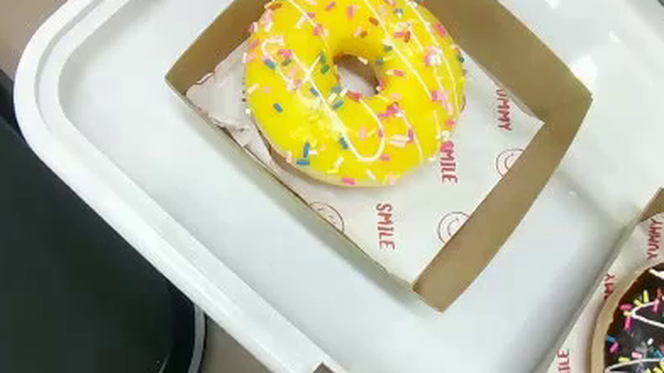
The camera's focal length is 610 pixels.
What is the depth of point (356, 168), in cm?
23.6
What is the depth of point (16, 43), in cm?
25.5
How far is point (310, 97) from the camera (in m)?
0.230
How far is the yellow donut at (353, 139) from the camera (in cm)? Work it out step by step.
True size ≈ 9.1 cm
Opposite edges: (273, 0), (431, 159)
Size in the image = √((431 - 273)² + (159 - 0)²) = 224 px
Distance from the camera = focal length · true size / size in the image = 610 · 9.1 / 224 = 24.8 cm
